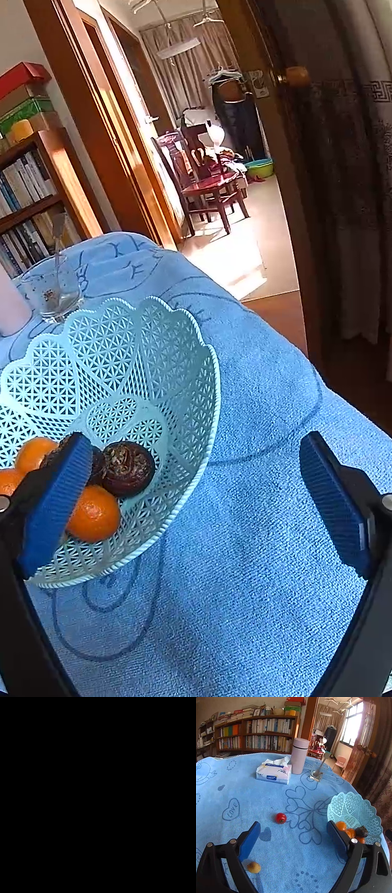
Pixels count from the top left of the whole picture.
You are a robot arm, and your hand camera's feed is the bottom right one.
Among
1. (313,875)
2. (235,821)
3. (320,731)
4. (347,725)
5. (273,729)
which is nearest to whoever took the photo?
(313,875)

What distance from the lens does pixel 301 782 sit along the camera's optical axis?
36.3 centimetres

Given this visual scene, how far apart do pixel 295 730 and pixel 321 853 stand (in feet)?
3.87

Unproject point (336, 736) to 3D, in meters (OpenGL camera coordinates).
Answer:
(2.055, 2.815, -3.455)

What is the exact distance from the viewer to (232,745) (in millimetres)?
1226

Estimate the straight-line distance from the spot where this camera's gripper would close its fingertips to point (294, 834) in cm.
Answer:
10.3

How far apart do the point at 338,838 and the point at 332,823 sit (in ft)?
0.08

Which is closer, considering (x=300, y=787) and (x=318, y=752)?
(x=300, y=787)

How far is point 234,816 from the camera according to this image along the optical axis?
8.40 inches

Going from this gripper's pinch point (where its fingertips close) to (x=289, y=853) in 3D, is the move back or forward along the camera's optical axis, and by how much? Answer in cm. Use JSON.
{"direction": "forward", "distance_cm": 4.6}

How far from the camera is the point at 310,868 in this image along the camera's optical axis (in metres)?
0.15

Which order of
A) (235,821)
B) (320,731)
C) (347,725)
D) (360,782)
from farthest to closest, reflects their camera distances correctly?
(320,731), (347,725), (360,782), (235,821)

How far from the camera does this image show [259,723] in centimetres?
95.5

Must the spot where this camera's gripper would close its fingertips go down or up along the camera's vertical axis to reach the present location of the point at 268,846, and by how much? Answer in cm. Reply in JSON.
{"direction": "down", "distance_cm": 7.8}

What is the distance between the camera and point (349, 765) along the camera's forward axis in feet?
4.31

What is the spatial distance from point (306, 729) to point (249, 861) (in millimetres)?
1434

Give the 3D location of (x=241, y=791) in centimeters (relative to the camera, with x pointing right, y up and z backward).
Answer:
(-17.8, 1.4, -27.9)

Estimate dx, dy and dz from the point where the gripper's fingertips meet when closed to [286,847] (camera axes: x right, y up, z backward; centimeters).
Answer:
(-1.6, -8.2, -5.6)

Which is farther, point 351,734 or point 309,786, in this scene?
point 351,734

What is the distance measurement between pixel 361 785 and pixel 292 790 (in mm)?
984

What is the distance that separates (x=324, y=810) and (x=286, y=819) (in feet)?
0.43

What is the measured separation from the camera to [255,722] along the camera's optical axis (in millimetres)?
945

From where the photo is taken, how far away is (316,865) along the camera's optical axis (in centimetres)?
16.0

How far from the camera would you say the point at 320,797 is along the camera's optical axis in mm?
328

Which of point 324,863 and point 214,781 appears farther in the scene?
point 214,781

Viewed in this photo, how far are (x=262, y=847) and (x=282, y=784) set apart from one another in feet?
0.74

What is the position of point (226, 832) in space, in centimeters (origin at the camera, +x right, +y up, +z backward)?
(-16.9, -9.3, -17.4)
